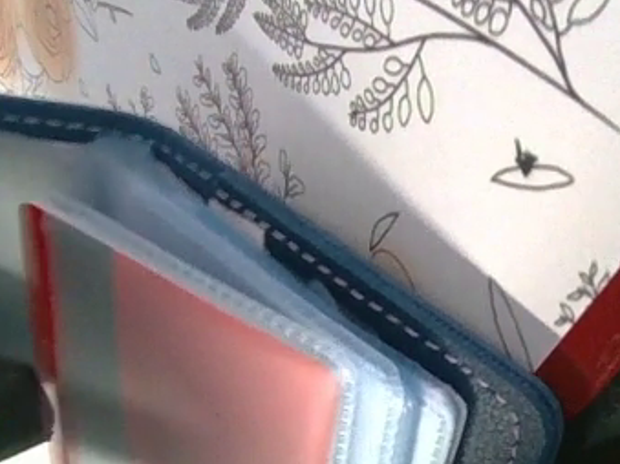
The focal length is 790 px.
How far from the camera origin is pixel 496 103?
3.19 inches

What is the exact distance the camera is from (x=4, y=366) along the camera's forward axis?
0.139 metres

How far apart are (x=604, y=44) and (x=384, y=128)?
0.034m

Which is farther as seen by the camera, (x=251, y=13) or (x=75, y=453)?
(x=75, y=453)

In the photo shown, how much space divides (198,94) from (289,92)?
0.028 metres

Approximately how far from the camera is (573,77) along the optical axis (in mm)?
72

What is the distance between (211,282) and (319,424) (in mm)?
23

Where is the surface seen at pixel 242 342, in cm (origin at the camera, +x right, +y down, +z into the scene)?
(-0.8, 1.4, 10.0)

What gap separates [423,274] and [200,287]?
0.092ft

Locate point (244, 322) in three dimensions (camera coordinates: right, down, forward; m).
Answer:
(-0.008, 0.011, 0.099)

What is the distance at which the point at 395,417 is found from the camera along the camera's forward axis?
0.286 ft

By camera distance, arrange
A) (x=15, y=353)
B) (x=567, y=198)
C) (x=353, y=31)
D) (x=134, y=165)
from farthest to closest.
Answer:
(x=15, y=353)
(x=134, y=165)
(x=353, y=31)
(x=567, y=198)

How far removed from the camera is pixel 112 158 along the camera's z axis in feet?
0.400

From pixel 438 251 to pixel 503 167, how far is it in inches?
0.63

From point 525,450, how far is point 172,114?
0.299 feet

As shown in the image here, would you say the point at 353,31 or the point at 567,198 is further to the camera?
the point at 353,31

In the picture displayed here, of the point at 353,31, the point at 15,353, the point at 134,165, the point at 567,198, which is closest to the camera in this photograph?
the point at 567,198

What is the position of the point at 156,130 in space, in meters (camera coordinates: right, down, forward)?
(-0.022, -0.015, 0.125)

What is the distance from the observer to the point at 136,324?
0.380 ft

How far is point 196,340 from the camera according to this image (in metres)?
0.107

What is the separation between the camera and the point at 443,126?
89 millimetres

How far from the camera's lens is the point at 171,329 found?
0.361 feet

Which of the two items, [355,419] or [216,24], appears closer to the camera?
[355,419]
